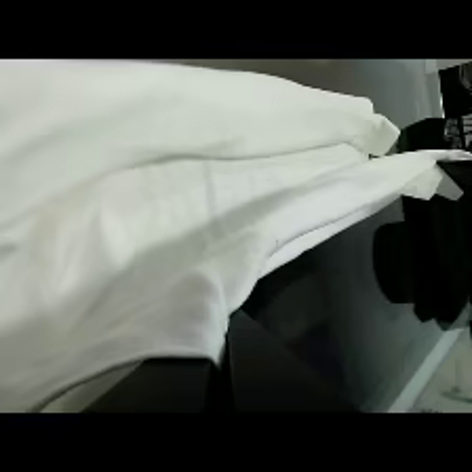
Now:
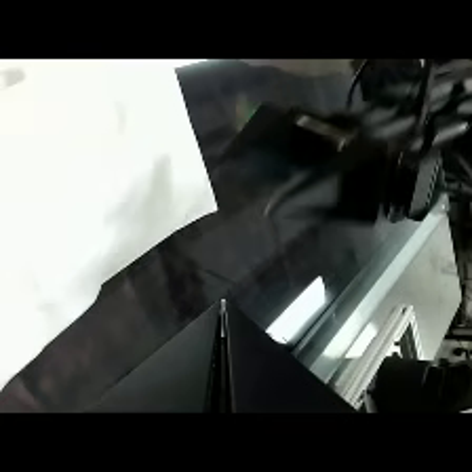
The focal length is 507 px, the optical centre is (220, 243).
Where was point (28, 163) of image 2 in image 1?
[133, 172]
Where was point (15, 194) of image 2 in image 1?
[118, 199]
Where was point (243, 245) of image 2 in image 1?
[300, 306]
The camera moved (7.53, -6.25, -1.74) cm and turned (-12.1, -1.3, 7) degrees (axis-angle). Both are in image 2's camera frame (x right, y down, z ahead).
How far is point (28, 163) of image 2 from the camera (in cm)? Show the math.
In image 1: (133, 172)
Lens distortion: small
Corrected for the turn = (133, 172) rotated by (12.1, 1.3, -7) degrees = (125, 70)
Disparity in x = 125 - 28 = 97 px
Pixels from centre = 125 - 220 = -95 px
Depth = (focal length * move right - pixels from centre * move ahead) / disparity = (507 * 7.53 - (-95) * (-1.74)) / 97 = (3817.71 - 165.3) / 97 = 3652.41 / 97 = 37.7 cm
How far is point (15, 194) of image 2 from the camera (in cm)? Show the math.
In image 1: (118, 199)
Lens distortion: small
Corrected for the turn = (118, 199) rotated by (12.1, 1.3, -7) degrees = (115, 101)
Disparity in x = 115 - 15 = 100 px
Pixels from centre = 115 - 220 = -105 px
Depth = (focal length * move right - pixels from centre * move ahead) / disparity = (507 * 7.53 - (-105) * (-1.74)) / 100 = (3817.71 - 182.7) / 100 = 3635.01 / 100 = 36.4 cm
